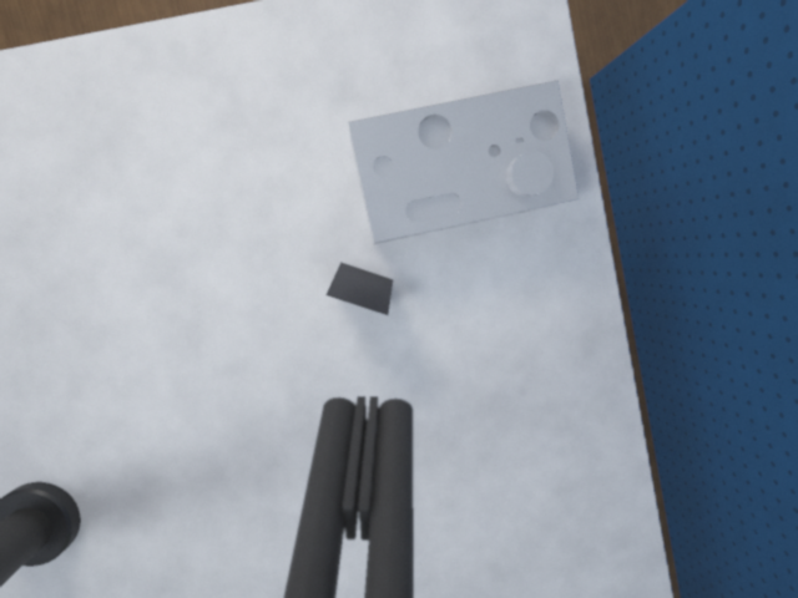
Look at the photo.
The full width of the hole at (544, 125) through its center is 3.0 centimeters.
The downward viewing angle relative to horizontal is 84 deg.
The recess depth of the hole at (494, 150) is 0.8 centimeters.
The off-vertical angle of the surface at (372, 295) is 20 deg.
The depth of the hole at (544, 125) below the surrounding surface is 1.2 centimeters.
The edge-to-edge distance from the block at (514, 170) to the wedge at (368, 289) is 3.0 centimeters.
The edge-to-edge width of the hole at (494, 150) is 1.3 centimeters.
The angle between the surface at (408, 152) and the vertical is 90 deg.
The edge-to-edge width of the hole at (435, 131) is 3.4 centimeters.
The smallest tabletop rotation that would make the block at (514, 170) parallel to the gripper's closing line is 13 deg.
